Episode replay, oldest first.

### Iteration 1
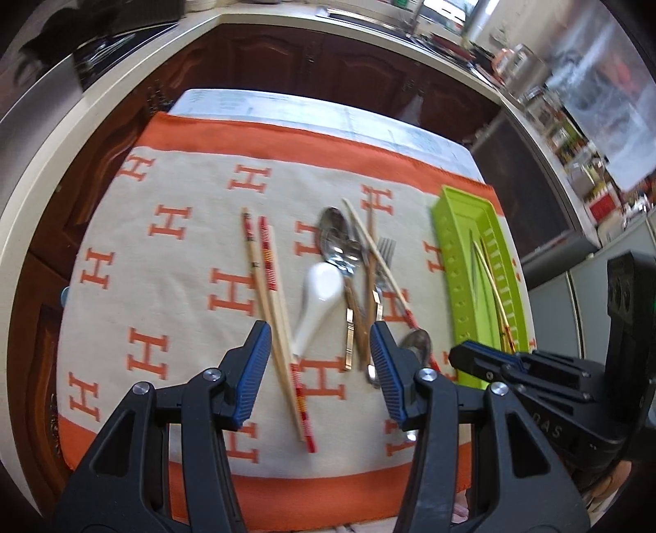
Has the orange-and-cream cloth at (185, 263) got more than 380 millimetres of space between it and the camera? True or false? False
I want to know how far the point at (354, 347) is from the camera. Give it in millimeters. 234

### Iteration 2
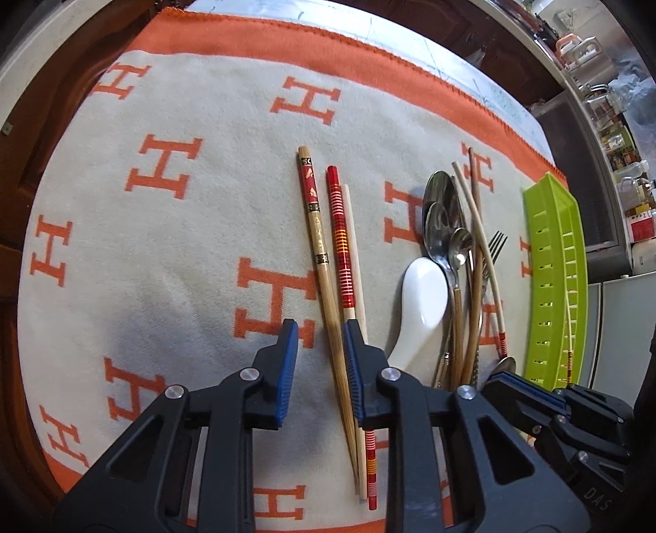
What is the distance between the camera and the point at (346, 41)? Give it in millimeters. 184
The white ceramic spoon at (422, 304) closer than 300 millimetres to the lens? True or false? True
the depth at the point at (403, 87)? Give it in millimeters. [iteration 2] 188
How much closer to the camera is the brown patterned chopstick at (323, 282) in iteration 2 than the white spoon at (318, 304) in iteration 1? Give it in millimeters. 93
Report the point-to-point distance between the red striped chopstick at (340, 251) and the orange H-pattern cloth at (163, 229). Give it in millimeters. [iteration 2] 102
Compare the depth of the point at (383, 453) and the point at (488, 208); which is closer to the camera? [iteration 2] point at (383, 453)
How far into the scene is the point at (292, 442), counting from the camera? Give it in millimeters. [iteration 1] 181
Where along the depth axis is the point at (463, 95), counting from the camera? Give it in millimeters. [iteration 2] 217
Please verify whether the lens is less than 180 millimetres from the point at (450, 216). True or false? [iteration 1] False
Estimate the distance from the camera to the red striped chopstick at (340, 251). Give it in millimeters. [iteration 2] 141
